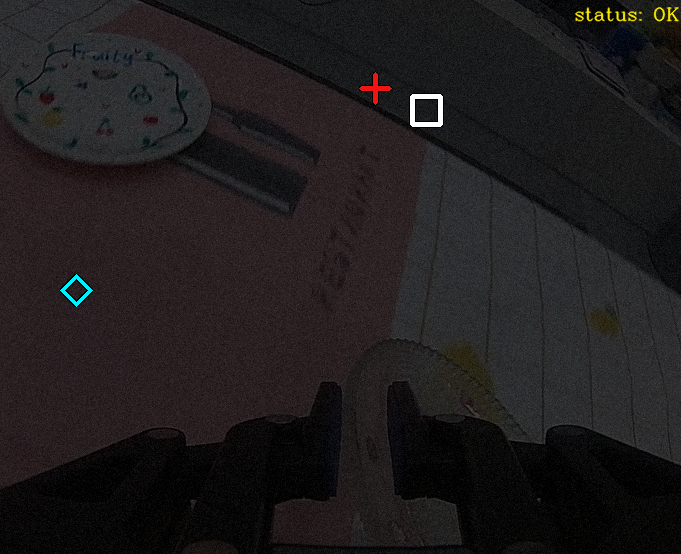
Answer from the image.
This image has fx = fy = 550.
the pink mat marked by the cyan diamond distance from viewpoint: 25.3 centimetres
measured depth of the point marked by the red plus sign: 131.3 centimetres
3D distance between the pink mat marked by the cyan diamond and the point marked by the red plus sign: 118.4 centimetres
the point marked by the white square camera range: 135.7 centimetres
